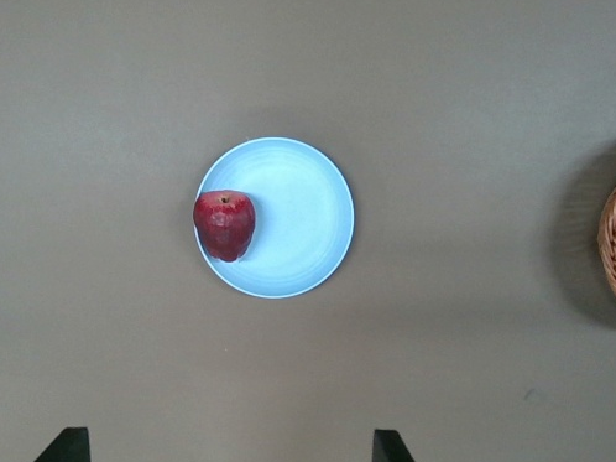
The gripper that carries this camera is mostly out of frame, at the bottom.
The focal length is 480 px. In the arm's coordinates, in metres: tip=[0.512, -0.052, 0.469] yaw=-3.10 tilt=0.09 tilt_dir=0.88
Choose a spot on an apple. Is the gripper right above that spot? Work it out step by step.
Apple: at (223, 212)
Going straight down, the gripper lands at: (275, 268)
Offset right in the picture ~ -0.056 m
Offset up in the picture ~ 0.075 m
Picture right, in the arm's axes = (cos(yaw), sin(yaw)) = (cos(-3.10), sin(-3.10)) = (-0.999, -0.042)
Picture up, in the arm's axes = (-sin(yaw), cos(yaw)) = (0.042, -0.999)
Move = offset right * picture right + offset up * picture up = -0.056 * (-0.999, -0.042) + 0.075 * (0.042, -0.999) = (0.059, -0.073) m
Target = tip + move = (0.512, -0.052) + (0.059, -0.073) = (0.571, -0.125) m
Distance to move = sqrt(0.059**2 + (-0.073)**2) = 0.094 m
Lined up (within 0.02 m)? 0.094 >= 0.02, so no
